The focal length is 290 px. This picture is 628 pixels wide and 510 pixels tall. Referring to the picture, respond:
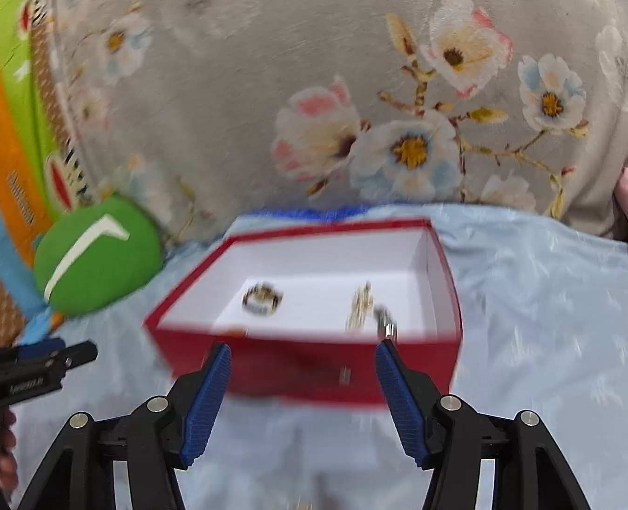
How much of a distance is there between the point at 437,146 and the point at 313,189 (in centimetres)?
25.5

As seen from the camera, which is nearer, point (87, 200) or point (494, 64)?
point (494, 64)

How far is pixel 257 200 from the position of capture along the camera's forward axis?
60.0 centimetres

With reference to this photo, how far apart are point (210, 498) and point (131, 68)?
71.6 cm

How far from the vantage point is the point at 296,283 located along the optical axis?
1.537 feet

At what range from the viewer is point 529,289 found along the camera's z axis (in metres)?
0.331

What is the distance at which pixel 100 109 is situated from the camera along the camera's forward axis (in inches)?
18.69

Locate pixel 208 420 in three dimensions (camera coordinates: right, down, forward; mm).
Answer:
(-33, 52, 75)

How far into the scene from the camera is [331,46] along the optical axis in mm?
381

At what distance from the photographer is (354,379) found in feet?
0.758

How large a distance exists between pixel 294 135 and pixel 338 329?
1.149ft

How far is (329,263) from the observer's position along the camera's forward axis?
0.462 meters

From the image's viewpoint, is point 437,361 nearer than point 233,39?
Yes

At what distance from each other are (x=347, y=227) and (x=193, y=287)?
0.789 feet

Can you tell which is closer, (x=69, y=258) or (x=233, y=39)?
(x=233, y=39)

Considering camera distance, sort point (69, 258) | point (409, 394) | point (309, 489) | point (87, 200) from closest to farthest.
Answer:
1. point (409, 394)
2. point (309, 489)
3. point (69, 258)
4. point (87, 200)

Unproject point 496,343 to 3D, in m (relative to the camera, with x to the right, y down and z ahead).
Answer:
(0.206, 0.095, 0.267)

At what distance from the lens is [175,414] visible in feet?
0.214

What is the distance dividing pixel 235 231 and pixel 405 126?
0.391m

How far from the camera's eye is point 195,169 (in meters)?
0.560

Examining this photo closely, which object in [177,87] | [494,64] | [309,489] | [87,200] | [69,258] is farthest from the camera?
[87,200]

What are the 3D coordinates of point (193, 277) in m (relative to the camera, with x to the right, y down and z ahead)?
(-0.168, 0.030, 0.380)

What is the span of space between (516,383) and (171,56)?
720 mm
